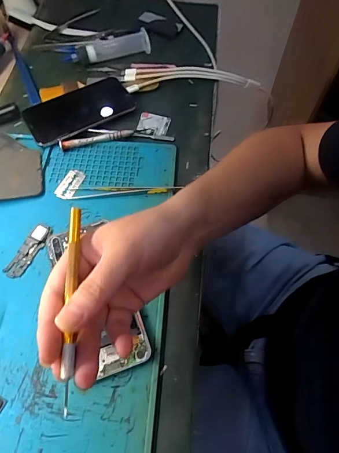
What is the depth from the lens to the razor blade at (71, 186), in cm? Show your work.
Edge pixels: (77, 170), (62, 199)
True size across the view ≈ 4.0 cm
Size in the image = √((77 - 62)² + (199 - 170)²) = 33 px
Focal length ≈ 340 px
Distance = focal length × true size / size in the image = 340 × 4.0 / 33 = 41.2 cm
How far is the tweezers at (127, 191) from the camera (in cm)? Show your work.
Edge pixels: (74, 194), (183, 187)
True size across the view ≈ 12.6 cm
Size in the image = √((183 - 74)² + (194 - 187)²) = 109 px
Distance = focal length × true size / size in the image = 340 × 12.6 / 109 = 39.3 cm
